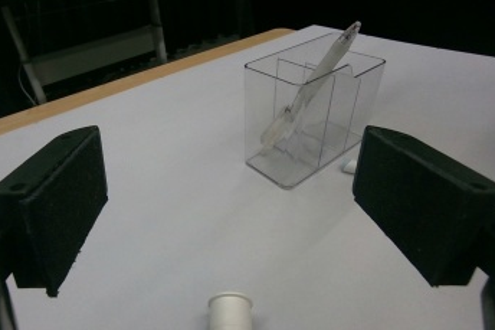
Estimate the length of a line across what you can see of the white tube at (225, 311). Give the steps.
True size ≈ 2.2 cm
Endpoints: (210, 311), (249, 311)
Size in pixels = 249 - 210 = 39 px
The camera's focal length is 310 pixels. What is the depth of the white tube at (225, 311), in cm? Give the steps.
Depth = focal length · true size / size in pixels = 310 · 2.2 / 39 = 17.5 cm
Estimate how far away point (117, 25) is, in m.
2.064
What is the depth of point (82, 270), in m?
0.232
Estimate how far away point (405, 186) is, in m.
0.071
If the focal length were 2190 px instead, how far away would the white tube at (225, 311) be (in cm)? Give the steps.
Depth = focal length · true size / size in pixels = 2190 · 2.2 / 39 = 123.5 cm
